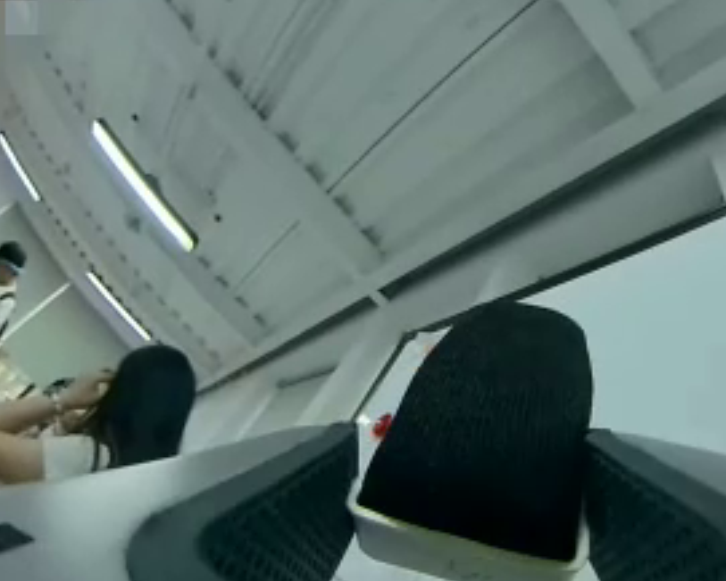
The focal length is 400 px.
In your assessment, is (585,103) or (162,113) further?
(162,113)

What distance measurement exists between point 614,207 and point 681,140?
0.35m

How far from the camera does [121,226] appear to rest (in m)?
4.63

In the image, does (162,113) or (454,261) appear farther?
(162,113)

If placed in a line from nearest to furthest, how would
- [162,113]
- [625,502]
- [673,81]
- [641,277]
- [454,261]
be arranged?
[625,502] → [641,277] → [673,81] → [454,261] → [162,113]

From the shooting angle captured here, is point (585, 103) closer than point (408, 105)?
Yes

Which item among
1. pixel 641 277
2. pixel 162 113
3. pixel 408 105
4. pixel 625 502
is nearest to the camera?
pixel 625 502

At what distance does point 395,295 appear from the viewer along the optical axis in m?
2.25

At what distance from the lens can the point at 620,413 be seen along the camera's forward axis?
0.23 m

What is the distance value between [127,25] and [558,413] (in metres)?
3.36

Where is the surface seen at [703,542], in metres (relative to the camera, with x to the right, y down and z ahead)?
(0.060, 0.052, 0.055)

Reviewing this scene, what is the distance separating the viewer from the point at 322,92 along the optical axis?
6.152 ft

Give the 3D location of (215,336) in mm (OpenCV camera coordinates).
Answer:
(-1760, 555, 4972)

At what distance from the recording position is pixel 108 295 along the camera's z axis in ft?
18.11

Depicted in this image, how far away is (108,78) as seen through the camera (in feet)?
9.43

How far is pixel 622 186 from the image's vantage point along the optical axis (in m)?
1.13

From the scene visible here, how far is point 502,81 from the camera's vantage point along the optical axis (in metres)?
1.36

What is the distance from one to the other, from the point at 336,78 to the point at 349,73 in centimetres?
8.9

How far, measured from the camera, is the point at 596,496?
93 mm

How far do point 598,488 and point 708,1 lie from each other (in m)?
1.52

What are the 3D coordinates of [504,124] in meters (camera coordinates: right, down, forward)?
(0.554, -0.670, 1.470)

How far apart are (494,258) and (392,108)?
2.707ft

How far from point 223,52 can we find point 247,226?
122.7 cm
